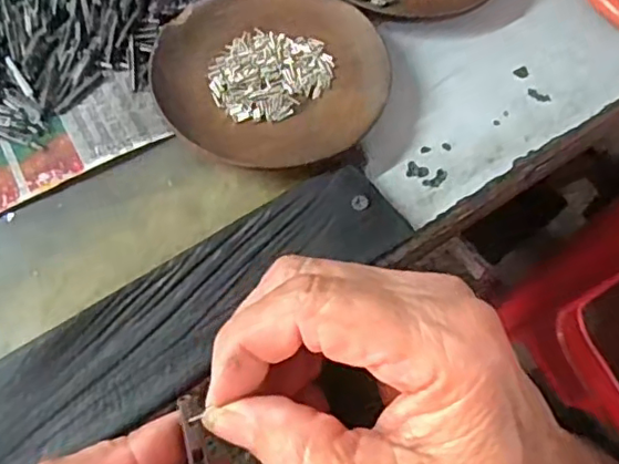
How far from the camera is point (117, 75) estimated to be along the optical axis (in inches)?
12.86

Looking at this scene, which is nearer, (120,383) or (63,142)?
(120,383)

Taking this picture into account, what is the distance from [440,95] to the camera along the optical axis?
1.079 feet

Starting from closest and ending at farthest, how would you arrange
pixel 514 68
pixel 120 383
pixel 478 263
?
pixel 120 383 < pixel 514 68 < pixel 478 263

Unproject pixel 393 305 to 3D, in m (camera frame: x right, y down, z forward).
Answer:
(0.021, 0.018, 0.166)

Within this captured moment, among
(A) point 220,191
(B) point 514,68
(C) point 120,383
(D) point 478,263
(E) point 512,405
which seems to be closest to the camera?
(E) point 512,405

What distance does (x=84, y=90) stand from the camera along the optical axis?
322mm

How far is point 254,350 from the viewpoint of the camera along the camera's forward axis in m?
0.17

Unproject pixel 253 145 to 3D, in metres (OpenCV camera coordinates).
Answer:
(-0.027, -0.041, 0.299)

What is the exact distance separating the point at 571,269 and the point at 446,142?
1.533 feet

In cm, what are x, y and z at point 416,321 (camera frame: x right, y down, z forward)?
(2.6, 2.2, 16.4)

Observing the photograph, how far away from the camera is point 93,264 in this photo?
0.933 feet

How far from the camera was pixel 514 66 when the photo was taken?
0.34 metres

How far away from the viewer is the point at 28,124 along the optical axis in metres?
0.31

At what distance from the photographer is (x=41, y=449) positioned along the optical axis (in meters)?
0.24

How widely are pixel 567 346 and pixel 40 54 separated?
0.65 meters

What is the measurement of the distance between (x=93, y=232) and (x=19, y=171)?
5.3 centimetres

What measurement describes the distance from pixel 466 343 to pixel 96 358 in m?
0.16

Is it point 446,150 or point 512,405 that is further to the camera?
point 446,150

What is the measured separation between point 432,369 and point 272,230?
5.33 inches

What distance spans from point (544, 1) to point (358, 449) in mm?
280

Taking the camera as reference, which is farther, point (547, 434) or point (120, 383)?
point (120, 383)

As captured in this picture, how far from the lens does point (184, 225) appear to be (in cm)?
29.3
